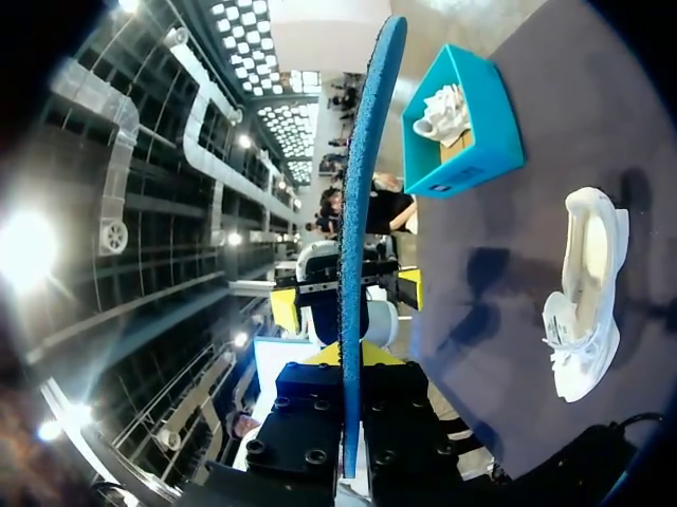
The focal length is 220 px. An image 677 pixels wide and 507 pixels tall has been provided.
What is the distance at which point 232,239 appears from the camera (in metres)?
6.47

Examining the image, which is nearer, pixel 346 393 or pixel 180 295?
pixel 346 393

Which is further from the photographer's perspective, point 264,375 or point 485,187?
point 264,375

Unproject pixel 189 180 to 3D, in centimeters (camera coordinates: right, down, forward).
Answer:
(-427.6, -208.9, 440.2)

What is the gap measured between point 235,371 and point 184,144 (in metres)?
6.84

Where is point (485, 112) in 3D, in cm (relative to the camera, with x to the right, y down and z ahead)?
(24.5, -27.4, 29.3)

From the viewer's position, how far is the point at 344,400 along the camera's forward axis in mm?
70

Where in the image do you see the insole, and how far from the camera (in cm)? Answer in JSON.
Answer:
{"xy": [360, 243], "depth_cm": 6.8}

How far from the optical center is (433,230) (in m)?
0.76

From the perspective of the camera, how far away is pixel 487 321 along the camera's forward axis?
1.468 feet

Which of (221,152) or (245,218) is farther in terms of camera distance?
(245,218)

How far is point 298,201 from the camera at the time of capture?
7207 mm

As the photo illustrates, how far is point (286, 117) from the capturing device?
245.72 inches

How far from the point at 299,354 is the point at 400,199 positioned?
1645mm

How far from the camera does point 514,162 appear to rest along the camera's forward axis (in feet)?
1.04

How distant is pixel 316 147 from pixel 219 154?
3.15 metres

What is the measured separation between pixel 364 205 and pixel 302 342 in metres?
2.07

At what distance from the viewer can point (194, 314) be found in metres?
4.64
